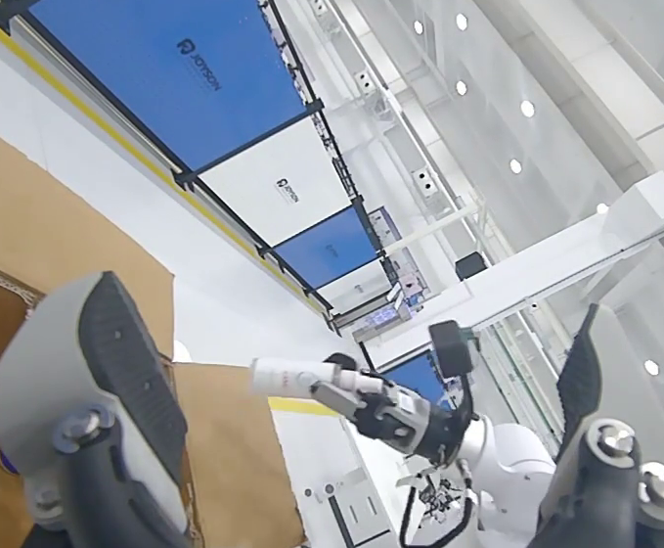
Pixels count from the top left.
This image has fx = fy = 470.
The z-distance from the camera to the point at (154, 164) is 10 ft.
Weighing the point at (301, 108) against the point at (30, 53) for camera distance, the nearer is the point at (30, 53).
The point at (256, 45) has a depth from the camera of 9 ft.
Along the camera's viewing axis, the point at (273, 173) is 12 ft out.
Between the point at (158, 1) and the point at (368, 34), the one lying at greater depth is the point at (368, 34).
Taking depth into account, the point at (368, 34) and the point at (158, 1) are 23 ft apart.
